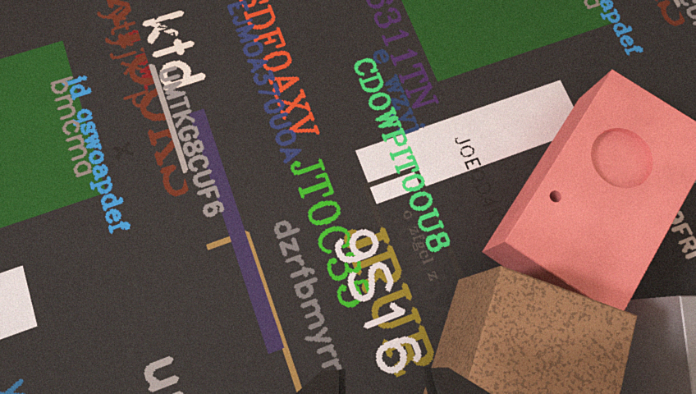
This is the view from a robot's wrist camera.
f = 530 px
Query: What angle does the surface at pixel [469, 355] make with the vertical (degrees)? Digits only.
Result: 0
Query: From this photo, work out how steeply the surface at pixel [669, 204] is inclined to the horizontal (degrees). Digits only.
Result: 0
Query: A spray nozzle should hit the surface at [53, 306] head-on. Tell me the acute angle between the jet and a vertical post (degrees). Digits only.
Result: 0
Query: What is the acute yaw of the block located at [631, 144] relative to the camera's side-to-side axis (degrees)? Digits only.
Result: 55
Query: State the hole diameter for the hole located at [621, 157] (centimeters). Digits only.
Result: 3
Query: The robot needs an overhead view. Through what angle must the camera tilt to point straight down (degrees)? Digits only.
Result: 14
